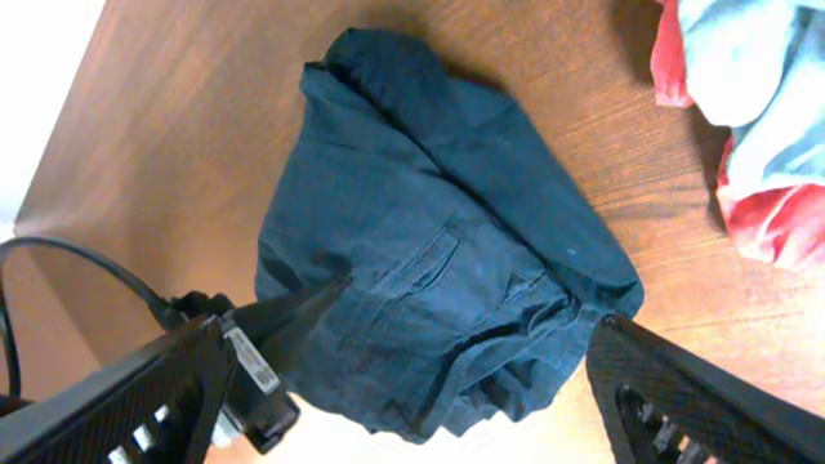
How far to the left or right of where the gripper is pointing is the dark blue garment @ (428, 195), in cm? 1.1 right
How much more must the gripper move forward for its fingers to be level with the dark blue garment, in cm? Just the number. 17.5
